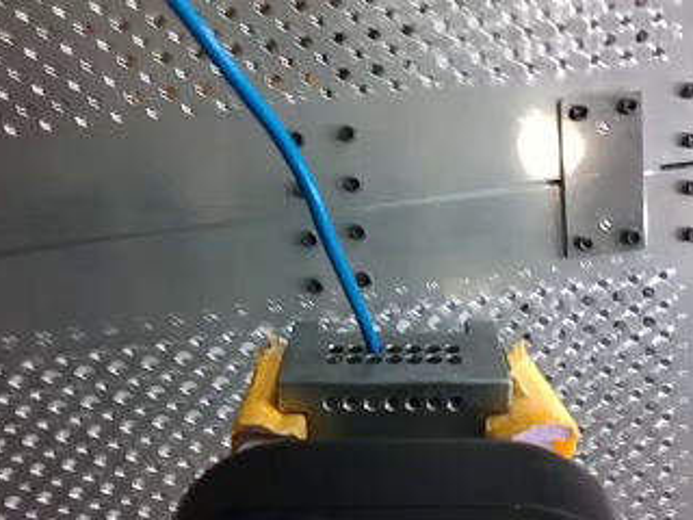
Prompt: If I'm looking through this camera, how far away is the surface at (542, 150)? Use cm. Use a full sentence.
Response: The surface at (542, 150) has a depth from the camera of 39.6 centimeters.

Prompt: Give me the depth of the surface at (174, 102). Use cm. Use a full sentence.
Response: The depth of the surface at (174, 102) is 38.5 centimeters.

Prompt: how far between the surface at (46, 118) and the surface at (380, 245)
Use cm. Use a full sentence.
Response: The real-world distance between the surface at (46, 118) and the surface at (380, 245) is approximately 20.4 centimeters.

